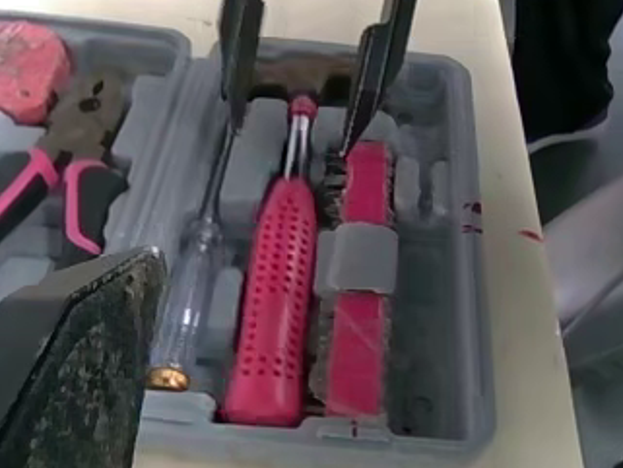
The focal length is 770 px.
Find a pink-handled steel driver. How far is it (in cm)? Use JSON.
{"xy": [264, 385], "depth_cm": 22.8}
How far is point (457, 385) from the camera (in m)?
0.24
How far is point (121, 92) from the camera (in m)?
0.32
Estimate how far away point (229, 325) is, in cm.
25.5
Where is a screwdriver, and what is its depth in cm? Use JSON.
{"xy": [175, 352], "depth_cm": 24.3}
